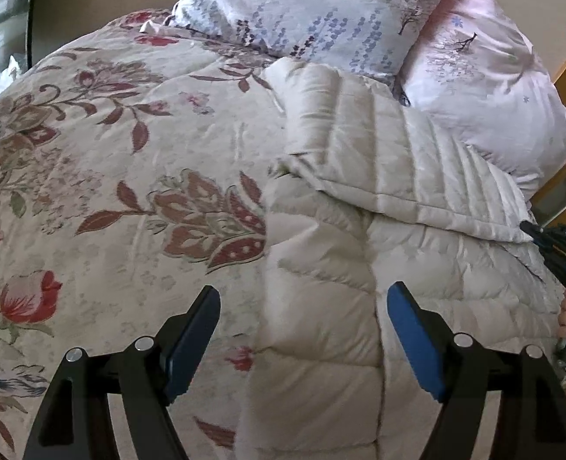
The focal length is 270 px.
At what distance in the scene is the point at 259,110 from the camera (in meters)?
0.259

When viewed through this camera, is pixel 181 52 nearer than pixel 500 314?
No

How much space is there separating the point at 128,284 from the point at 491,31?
1.992 feet

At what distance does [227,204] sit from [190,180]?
0.107 ft

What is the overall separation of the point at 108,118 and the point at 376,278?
0.245m

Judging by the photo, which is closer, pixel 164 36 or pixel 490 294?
pixel 490 294

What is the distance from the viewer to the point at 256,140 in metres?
0.229

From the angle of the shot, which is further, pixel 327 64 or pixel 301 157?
pixel 327 64

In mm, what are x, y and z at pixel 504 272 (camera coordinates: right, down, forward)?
(271, 57, 247)

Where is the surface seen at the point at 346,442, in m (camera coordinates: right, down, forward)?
(0.027, 0.102, 0.097)

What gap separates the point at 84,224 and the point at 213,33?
352 millimetres

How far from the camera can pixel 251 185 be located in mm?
198

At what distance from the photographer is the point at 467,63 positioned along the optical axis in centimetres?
31.8

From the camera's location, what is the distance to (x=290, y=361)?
11.3 cm

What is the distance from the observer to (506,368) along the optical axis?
5.3 centimetres

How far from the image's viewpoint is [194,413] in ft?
0.343

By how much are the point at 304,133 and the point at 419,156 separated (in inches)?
4.90

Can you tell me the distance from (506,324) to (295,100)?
0.963 feet

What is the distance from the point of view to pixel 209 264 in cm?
15.2

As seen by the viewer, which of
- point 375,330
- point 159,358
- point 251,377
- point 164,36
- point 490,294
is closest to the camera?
point 159,358

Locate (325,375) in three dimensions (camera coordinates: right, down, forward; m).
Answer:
(0.019, 0.070, 0.114)

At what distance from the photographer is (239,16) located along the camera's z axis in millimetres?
299

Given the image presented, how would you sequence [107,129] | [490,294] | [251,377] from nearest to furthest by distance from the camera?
[251,377], [107,129], [490,294]
